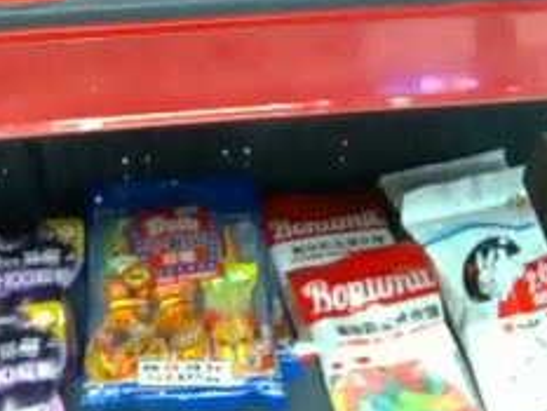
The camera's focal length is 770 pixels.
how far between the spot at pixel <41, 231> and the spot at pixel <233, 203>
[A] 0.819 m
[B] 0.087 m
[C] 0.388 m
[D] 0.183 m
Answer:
[D]
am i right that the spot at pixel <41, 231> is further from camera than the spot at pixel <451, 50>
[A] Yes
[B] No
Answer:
[A]
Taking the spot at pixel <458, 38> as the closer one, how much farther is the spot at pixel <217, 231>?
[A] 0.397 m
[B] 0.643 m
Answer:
[A]
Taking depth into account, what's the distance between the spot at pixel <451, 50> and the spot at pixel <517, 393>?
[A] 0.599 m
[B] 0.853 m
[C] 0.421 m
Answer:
[C]
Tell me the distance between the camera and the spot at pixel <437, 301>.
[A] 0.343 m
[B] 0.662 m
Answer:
[B]
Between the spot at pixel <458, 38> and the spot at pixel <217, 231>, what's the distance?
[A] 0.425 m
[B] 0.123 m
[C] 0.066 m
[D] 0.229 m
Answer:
[A]
